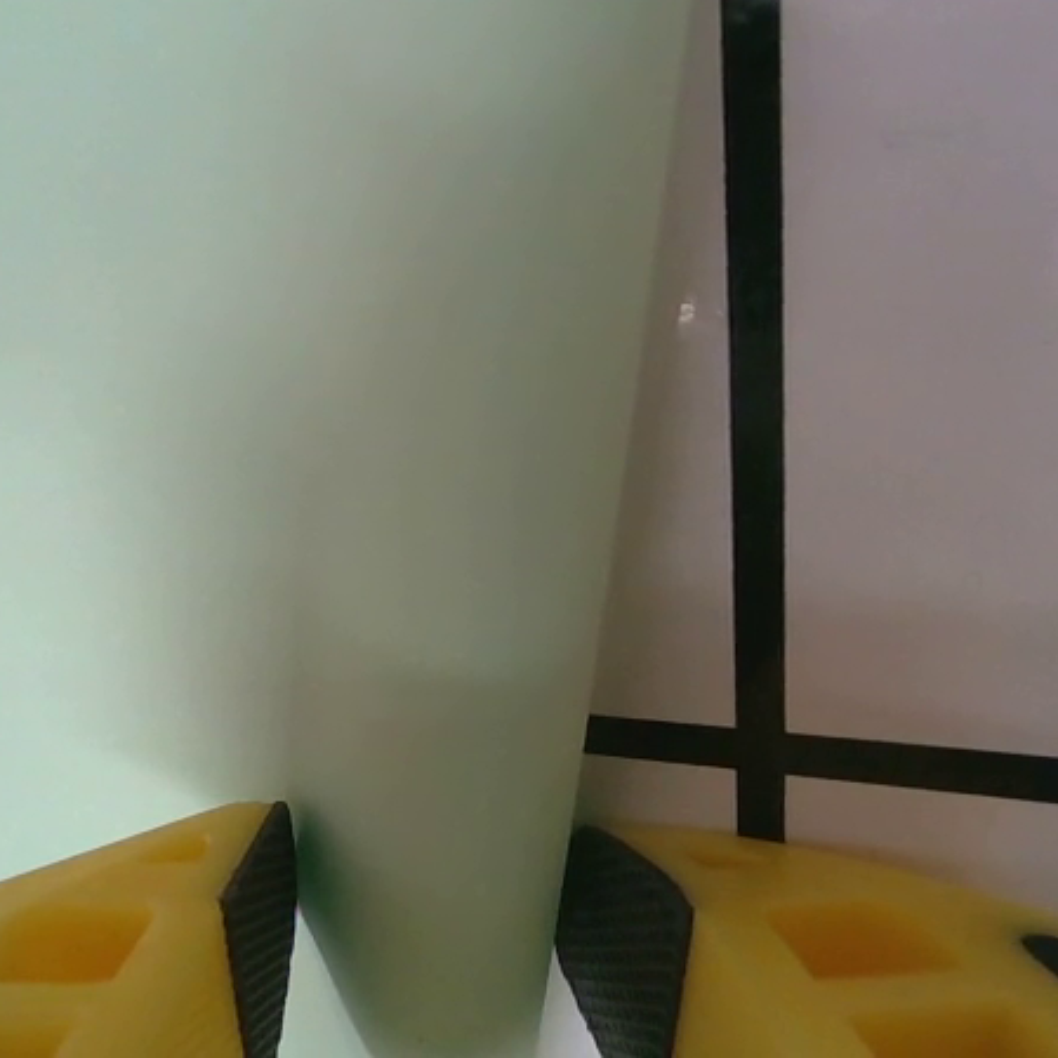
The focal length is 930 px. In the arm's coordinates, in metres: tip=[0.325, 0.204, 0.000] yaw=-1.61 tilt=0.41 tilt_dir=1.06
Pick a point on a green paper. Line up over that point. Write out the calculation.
Green paper: at (239, 239)
Where the gripper would land: (455, 846)
Offset right in the image ≈ -0.014 m
Offset up in the image ≈ 0.058 m
Image right, in the arm's axes = (cos(yaw), sin(yaw)) = (cos(-1.61), sin(-1.61)) = (-0.039, -0.999)
Image up, in the arm's axes = (-sin(yaw), cos(yaw)) = (0.999, -0.039)
Move = offset right × image right + offset up × image up = -0.014 × (-0.039, -0.999) + 0.058 × (0.999, -0.039) = (0.058, 0.012) m
New position = tip + move = (0.325, 0.204) + (0.058, 0.012) = (0.383, 0.216) m
Distance to move = √(0.058² + 0.012²) = 0.059 m
Lined up before the move (within 0.02 m)? 0.059 ≥ 0.02, so no
